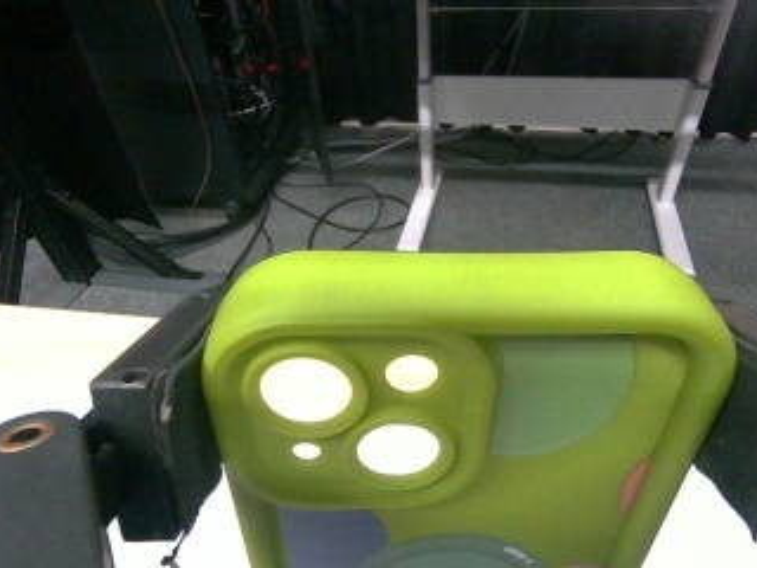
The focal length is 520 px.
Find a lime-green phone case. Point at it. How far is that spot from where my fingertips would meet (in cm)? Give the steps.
Where the fingertips would meet: pixel (439, 312), depth ≈ 11.2 cm
Lime-green phone case: pixel (464, 398), depth ≈ 7.3 cm
Forward = object depth − fingertip depth = 7.3 − 11.2 = -3.9 cm
Right of the fingertips ≈ 0.0 cm
Down from the fingertips ≈ 1.0 cm
Straight-line distance = √(forward² + right² + down²) = √((-3.9)² + 0.0² + 1.0²) = 4.0 cm
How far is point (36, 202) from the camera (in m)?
1.33
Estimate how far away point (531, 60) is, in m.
1.76
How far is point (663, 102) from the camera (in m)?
1.44
